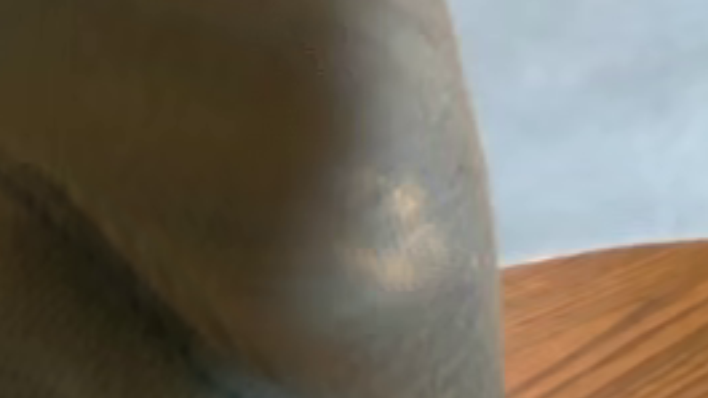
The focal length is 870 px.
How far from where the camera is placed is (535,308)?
0.288 m

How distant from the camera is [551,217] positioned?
26.6 centimetres

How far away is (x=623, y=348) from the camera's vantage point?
0.306m

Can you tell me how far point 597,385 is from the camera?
0.311 meters

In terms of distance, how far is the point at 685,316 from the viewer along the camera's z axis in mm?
307

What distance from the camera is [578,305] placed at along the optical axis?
0.958ft

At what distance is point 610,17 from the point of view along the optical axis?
230 millimetres

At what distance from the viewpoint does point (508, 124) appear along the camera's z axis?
242mm

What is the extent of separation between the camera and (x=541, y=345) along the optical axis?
0.296 m
